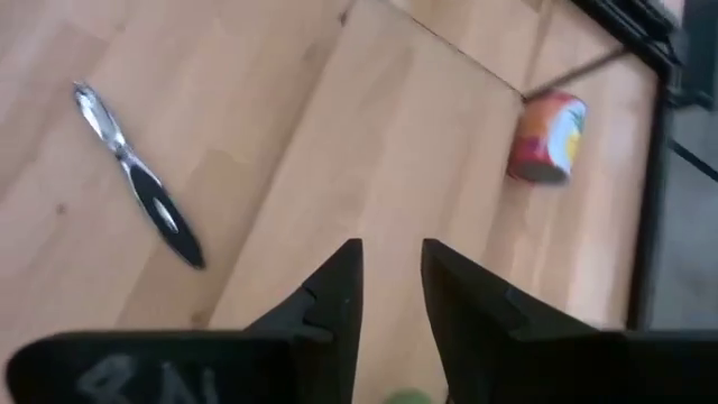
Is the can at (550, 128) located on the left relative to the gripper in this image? No.
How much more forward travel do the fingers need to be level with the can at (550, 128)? The can at (550, 128): 11.0 in.
